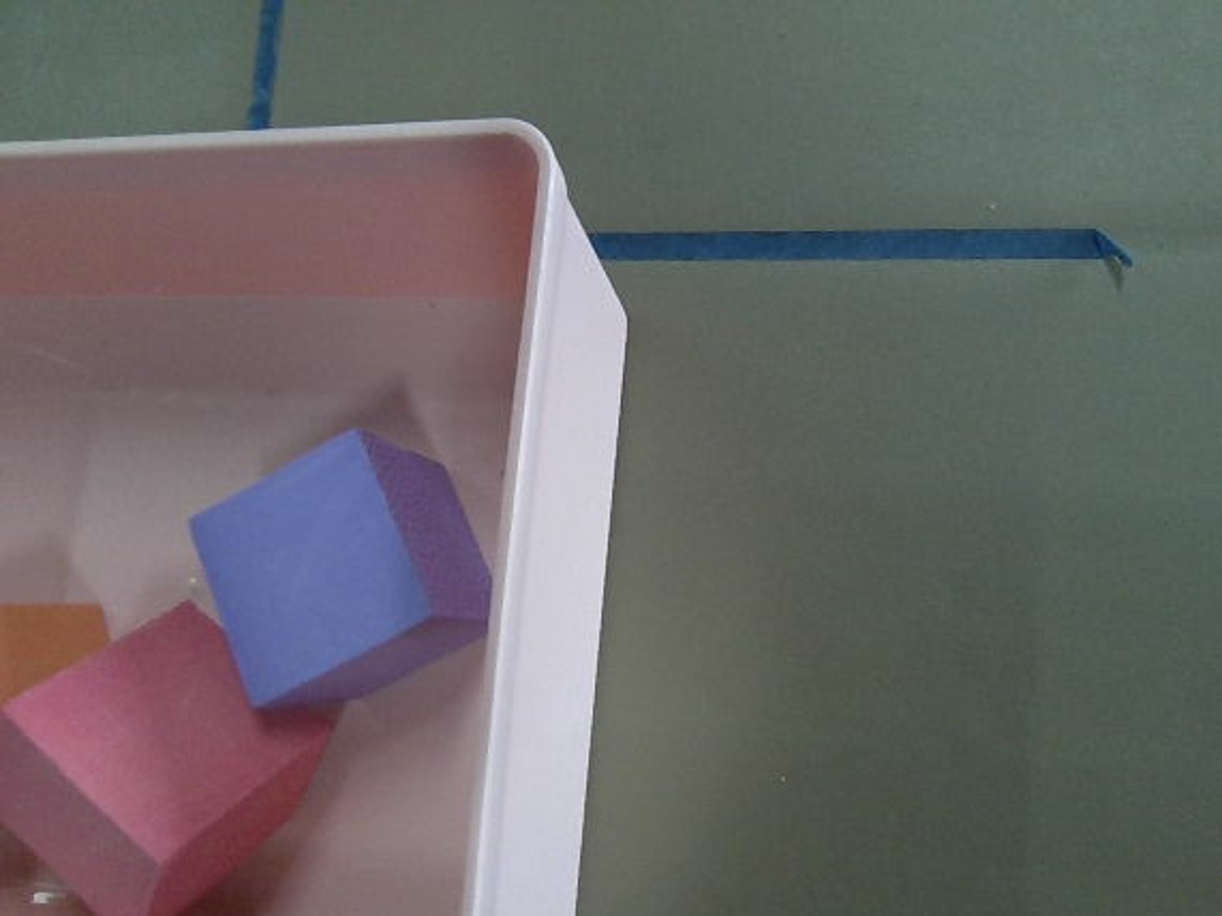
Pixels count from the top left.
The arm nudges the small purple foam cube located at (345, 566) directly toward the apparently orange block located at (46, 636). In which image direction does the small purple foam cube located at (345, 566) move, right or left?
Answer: Left
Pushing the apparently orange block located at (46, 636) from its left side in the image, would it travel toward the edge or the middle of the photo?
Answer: The middle
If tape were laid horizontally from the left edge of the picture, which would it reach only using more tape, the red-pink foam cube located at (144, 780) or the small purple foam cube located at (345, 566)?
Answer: The small purple foam cube
